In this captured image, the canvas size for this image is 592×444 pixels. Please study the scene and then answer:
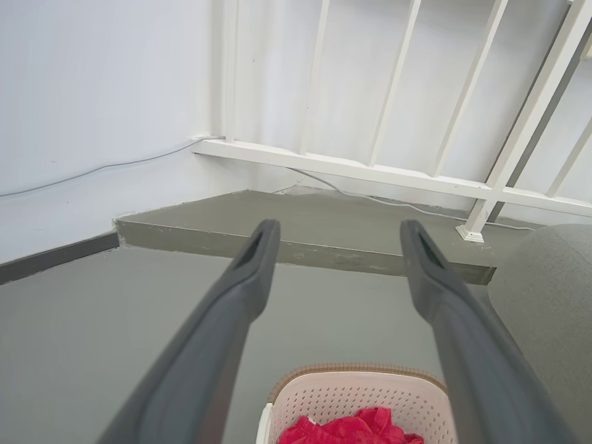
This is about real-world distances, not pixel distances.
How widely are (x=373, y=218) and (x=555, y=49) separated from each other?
64.4 centimetres

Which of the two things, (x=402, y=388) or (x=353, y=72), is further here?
(x=353, y=72)

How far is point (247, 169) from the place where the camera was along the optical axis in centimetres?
95.8

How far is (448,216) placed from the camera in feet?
3.326

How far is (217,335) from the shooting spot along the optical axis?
0.069 meters

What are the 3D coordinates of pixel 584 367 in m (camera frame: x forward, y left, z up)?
(0.411, -0.448, -0.229)

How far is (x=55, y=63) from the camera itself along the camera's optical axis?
1.776 ft

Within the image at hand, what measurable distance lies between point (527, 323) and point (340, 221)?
1.730 feet

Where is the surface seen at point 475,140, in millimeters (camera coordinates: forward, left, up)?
(933, -599, 274)

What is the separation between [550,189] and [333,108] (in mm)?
724

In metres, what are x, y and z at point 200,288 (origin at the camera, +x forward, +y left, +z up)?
(0.729, 0.219, -0.153)

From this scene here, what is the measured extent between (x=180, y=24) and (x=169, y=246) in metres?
0.513

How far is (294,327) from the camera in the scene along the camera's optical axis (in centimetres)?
66.3

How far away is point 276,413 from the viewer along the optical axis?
16.10 inches

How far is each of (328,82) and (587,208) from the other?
0.904m

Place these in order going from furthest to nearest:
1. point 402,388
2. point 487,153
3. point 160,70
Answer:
point 487,153
point 160,70
point 402,388

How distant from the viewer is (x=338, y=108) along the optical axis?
0.911 metres

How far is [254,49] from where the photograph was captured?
0.760 m

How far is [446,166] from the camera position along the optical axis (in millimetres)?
978

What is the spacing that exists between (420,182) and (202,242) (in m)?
0.613

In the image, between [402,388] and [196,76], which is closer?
[402,388]

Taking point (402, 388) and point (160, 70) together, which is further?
point (160, 70)

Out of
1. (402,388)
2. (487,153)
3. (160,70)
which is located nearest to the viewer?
(402,388)
